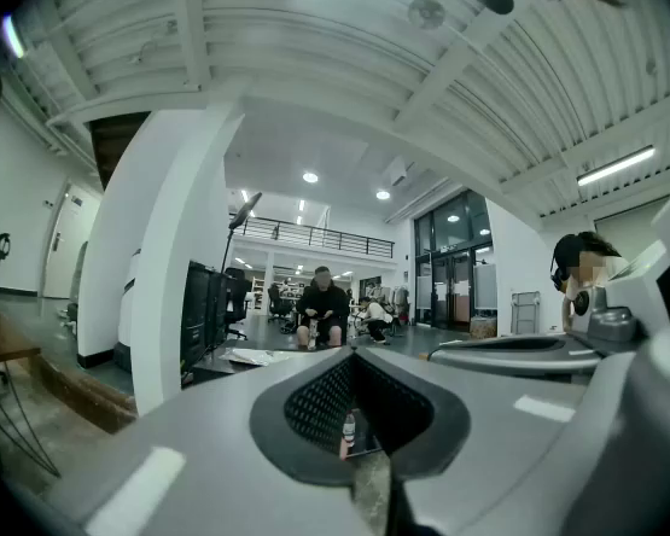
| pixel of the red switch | No red switch visible. |
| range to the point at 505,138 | 131 cm. |
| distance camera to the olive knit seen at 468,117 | Olive knit not found. |
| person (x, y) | 321,306 |
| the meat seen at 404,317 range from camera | Meat not found. |
